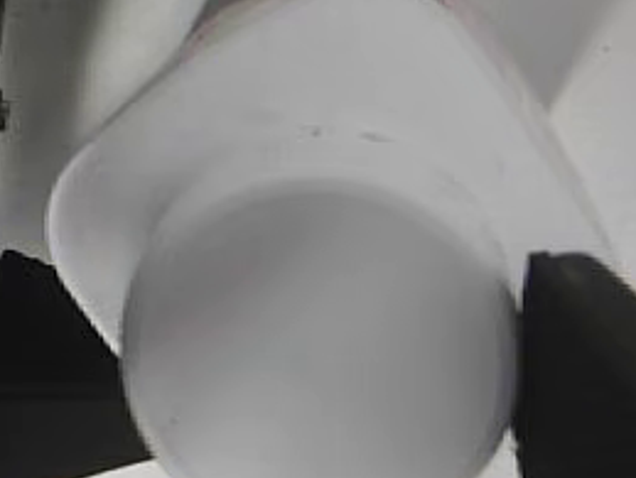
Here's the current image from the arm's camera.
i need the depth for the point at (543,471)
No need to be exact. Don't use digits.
twelve centimetres
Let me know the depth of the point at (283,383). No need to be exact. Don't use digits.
eleven centimetres
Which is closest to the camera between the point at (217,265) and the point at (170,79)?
the point at (217,265)
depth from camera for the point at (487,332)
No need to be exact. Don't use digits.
eleven centimetres
